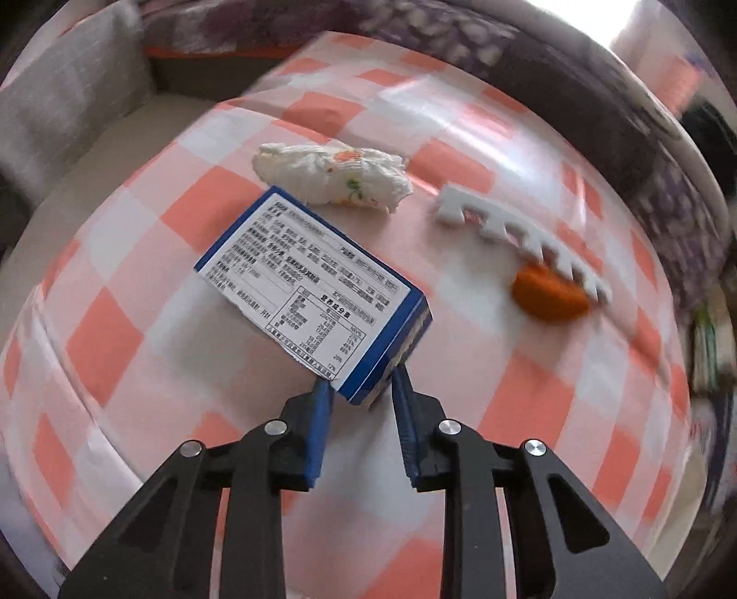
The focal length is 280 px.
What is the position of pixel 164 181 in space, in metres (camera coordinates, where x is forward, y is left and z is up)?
(0.154, 0.144, 0.090)

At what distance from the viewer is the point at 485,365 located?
0.439ft

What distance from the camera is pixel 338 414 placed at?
0.120 meters

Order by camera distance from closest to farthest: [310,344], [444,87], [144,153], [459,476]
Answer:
[459,476] < [310,344] < [444,87] < [144,153]

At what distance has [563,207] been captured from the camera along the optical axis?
175 millimetres

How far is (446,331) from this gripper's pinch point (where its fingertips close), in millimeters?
48

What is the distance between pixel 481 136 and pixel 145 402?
0.296 m

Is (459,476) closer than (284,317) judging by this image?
Yes

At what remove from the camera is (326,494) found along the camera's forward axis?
106mm

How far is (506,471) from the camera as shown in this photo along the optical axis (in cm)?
6.3

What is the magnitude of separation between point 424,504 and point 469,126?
0.268m

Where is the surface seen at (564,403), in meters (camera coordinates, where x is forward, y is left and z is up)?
(0.130, -0.119, -0.058)

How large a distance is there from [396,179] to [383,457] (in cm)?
13.6

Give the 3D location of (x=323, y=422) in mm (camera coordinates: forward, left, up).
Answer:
(87, 13, -38)

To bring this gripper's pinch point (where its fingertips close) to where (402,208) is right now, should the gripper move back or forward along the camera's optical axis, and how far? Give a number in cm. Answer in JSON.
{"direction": "forward", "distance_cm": 2.9}

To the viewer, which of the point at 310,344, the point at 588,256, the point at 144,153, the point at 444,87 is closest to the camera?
the point at 310,344

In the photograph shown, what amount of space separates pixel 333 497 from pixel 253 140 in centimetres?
22.8

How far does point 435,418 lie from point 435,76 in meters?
0.340

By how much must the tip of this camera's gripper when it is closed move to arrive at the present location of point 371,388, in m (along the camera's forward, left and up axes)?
(-0.020, -0.003, 0.002)

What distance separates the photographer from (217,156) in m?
0.164

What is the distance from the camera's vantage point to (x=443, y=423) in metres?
0.079

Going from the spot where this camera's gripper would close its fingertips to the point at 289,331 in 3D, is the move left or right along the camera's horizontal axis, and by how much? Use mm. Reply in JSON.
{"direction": "left", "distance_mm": 28}

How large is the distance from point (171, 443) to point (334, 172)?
158 mm

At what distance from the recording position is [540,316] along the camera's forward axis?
145mm

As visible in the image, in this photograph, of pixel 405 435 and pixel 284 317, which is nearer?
pixel 405 435

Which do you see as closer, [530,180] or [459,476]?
[459,476]

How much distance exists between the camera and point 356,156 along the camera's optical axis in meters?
0.135
